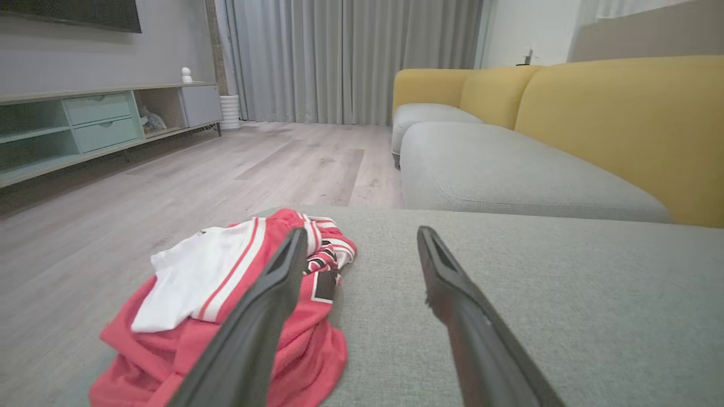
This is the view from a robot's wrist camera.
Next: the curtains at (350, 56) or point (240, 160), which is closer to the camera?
point (240, 160)
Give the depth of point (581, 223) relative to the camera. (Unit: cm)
approximately 42.4 cm
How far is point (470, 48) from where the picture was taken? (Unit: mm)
approximately 3262 mm
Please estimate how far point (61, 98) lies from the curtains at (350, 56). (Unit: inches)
approximately 111.4 in
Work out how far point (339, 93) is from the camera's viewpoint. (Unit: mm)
approximately 3562 mm
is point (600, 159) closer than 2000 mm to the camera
yep
